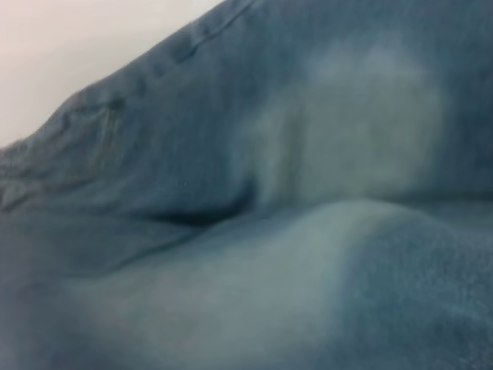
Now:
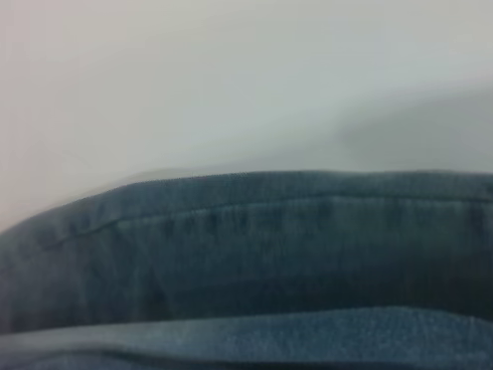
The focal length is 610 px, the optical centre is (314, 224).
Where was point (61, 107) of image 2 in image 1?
out of view
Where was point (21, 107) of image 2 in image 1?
out of view
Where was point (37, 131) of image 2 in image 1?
out of view
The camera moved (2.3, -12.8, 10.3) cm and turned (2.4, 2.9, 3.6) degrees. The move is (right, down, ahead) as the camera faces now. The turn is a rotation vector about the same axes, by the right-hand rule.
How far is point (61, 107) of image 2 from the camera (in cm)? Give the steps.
Match in image 1: out of view, so can't triangulate
Estimated depth ≈ 35.7 cm
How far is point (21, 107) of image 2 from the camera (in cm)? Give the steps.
Match in image 1: out of view, so can't triangulate
Estimated depth ≈ 38.2 cm
